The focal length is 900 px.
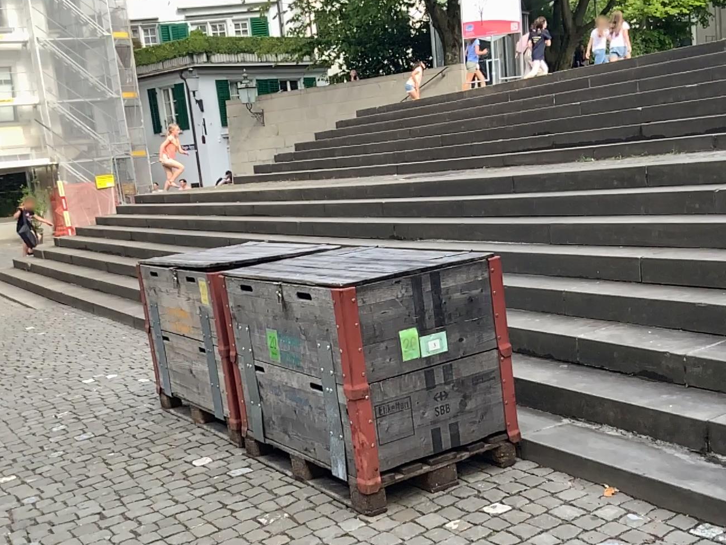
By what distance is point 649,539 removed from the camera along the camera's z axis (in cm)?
299

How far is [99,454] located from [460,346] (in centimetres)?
214

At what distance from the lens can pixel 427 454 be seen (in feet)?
12.1

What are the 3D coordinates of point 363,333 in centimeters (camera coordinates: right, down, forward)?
(0, 24, 347)

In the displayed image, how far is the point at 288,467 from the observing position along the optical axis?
4.17 m

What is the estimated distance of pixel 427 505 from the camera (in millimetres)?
3522

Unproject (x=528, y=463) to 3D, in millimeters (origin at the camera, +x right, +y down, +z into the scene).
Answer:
(714, 825, 3819)

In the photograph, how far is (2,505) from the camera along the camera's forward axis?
13.4 feet

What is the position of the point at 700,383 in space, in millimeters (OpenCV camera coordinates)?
(1434, 472, 3761)

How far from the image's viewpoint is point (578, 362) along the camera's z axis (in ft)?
14.7

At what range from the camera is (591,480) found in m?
3.55

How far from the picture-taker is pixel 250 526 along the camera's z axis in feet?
11.6

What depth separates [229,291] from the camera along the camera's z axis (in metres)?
4.30
